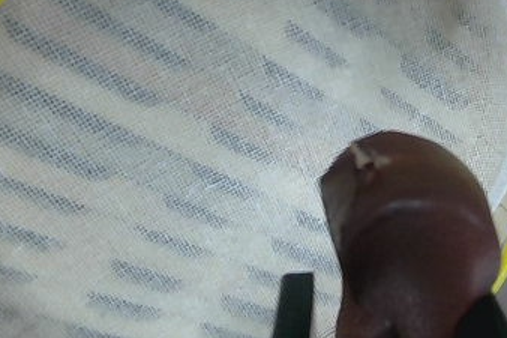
Input: What's the distance from the claw tips to the bun at x=408, y=253? (Unit: cm) Number only.
Output: 2.4
